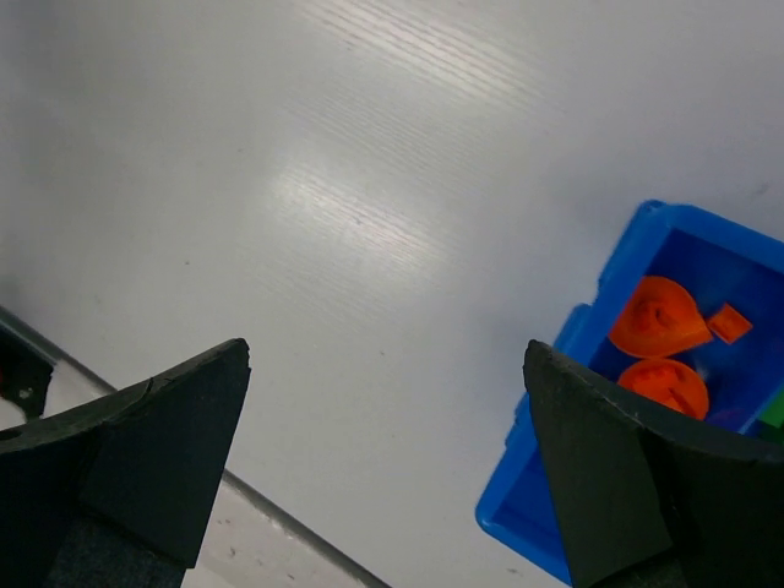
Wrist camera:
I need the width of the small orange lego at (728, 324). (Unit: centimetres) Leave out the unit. 1.9
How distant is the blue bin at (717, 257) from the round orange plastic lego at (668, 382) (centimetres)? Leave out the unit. 7.4
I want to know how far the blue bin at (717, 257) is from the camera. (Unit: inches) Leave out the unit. 10.3
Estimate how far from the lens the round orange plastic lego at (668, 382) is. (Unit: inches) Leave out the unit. 10.6
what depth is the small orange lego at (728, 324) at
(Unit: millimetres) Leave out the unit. 261
